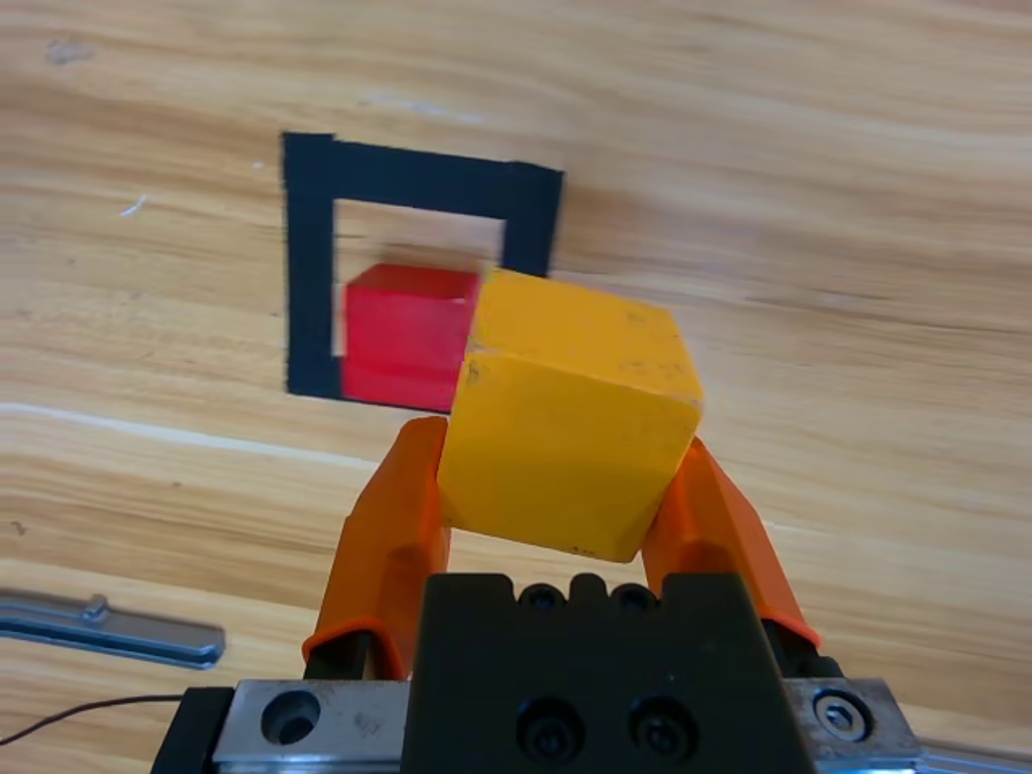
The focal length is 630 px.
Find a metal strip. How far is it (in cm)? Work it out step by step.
Position in the image: (105, 628)
Endpoints: (106, 654), (114, 608)
Size in the image = sqrt((114 - 106)^2 + (654 - 608)^2) = 47 px
Physical size: about 2.2 cm
Distance from the camera = focal length * physical size / size in the image = 630 * 2.2 / 47 = 29.5 cm
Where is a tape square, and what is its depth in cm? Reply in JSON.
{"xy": [312, 276], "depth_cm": 24.5}
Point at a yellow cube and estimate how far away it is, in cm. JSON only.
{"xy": [570, 423], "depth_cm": 11.3}
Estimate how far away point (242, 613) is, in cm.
32.1
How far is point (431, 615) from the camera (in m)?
0.076
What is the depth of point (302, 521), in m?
0.294
